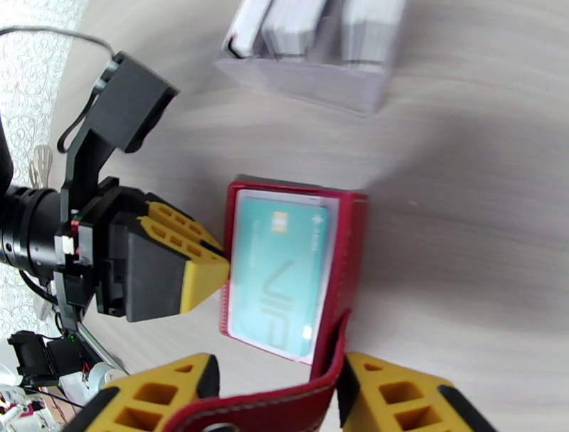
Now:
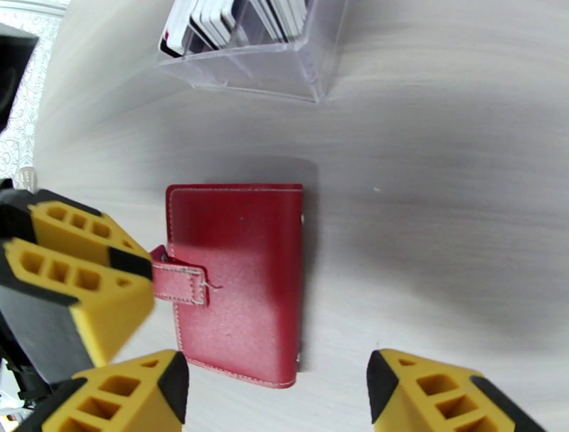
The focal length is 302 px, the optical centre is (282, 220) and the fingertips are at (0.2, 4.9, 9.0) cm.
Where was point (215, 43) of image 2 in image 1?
[279, 51]
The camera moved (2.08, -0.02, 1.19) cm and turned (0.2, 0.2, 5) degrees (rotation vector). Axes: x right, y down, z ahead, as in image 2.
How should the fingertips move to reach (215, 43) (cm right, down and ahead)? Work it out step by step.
In image 1: (279, 51)
Lens distortion: too large to triangulate
Depth by eye ≈ 10.6 cm
Right of the camera ≈ -2.8 cm
Down from the camera ≈ -7.4 cm
From the fingertips = (right, down, depth) - fingertips = (-2.8, -7.4, 10.6) - (0.2, 4.9, 9.0) = (-3.0, -12.3, 1.6) cm
Between the fingers? no
